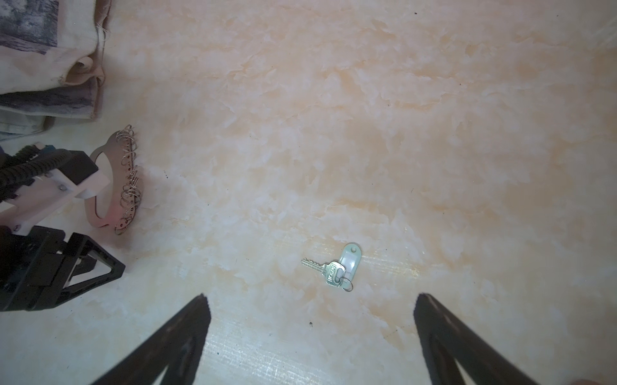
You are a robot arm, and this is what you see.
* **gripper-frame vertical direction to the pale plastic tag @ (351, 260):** down
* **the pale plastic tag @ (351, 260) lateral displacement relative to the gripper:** 4.7 cm to the right
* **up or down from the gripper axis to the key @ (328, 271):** down
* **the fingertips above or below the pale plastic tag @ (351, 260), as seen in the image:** below
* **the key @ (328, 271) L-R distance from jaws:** 2.0 cm to the right
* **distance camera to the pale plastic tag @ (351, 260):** 25.6 cm
